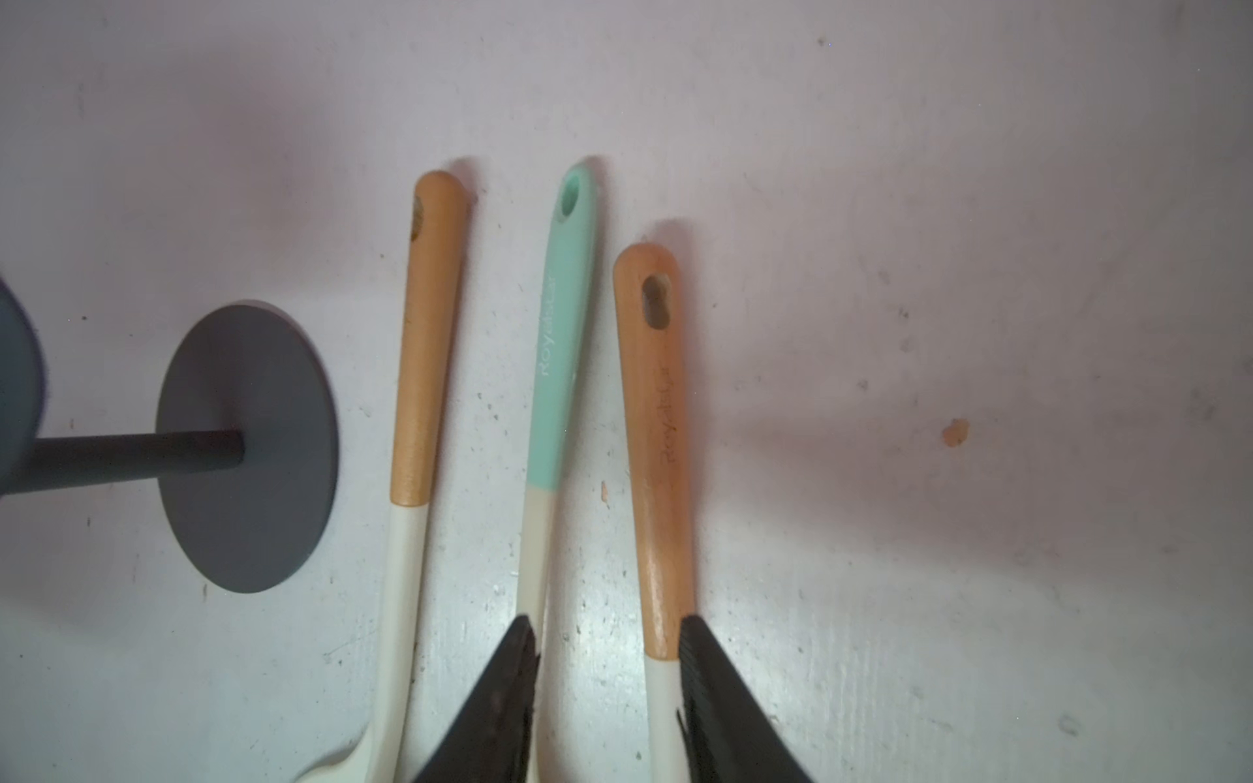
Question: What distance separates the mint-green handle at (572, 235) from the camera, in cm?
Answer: Around 15.6cm.

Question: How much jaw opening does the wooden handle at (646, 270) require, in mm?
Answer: Just about 19mm.

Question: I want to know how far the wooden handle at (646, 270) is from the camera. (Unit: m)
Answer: Estimated at 0.144m.

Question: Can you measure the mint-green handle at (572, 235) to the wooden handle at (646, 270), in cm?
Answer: It's about 3.2cm.

